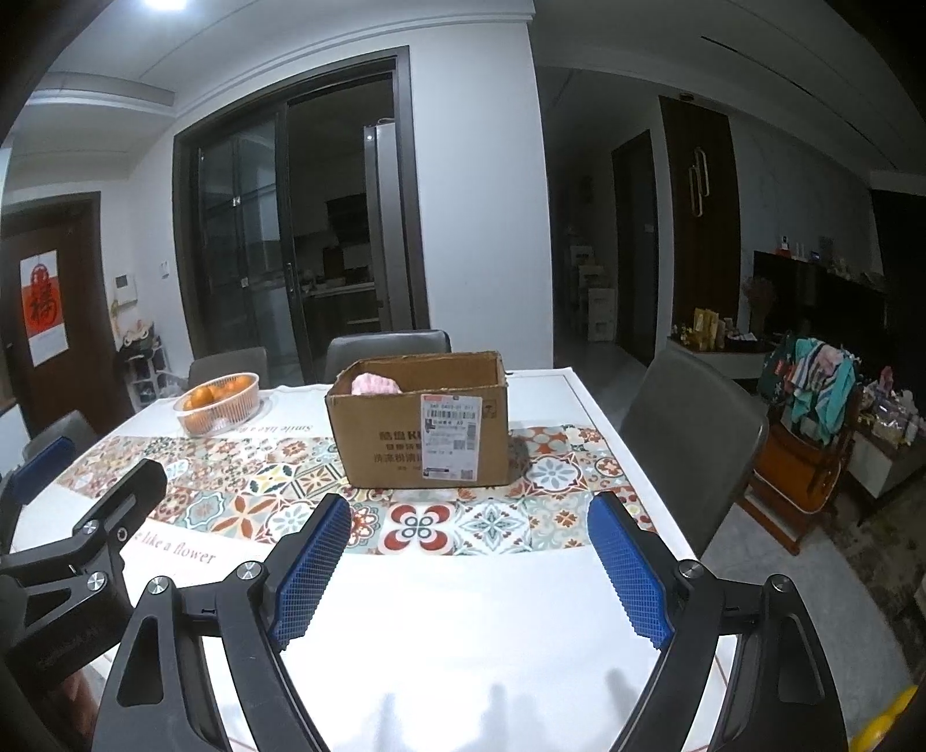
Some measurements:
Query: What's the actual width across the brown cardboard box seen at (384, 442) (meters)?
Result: 0.225 m
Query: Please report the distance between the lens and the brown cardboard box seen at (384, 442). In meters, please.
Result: 0.449 m
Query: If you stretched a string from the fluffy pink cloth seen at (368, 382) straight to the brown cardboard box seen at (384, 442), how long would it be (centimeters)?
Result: 10.2 cm
